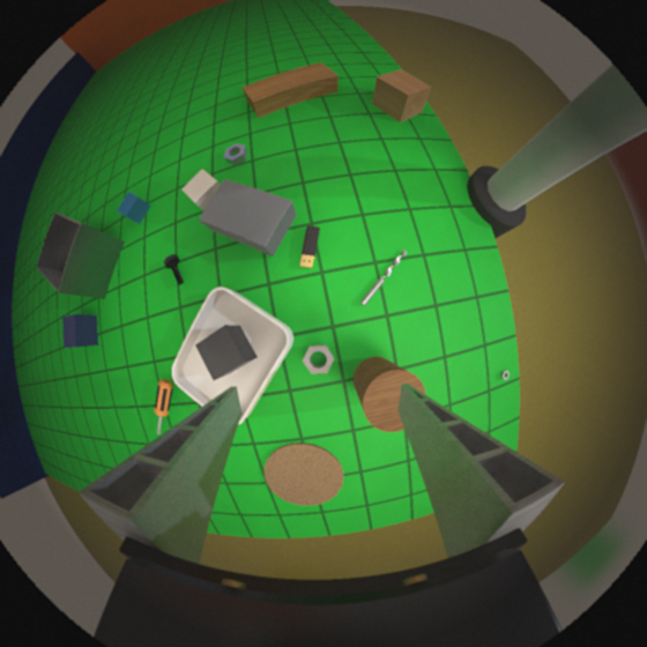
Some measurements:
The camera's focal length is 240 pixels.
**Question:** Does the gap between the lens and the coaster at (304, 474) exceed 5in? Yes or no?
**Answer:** yes

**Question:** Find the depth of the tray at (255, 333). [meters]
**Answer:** approximately 0.237m

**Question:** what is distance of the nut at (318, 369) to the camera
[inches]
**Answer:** approximately 8.8in

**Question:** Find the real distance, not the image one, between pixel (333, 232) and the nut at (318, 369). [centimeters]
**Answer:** approximately 13.8cm

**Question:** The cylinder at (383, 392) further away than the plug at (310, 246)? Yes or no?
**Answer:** no

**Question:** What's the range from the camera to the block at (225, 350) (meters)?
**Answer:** approximately 0.200m

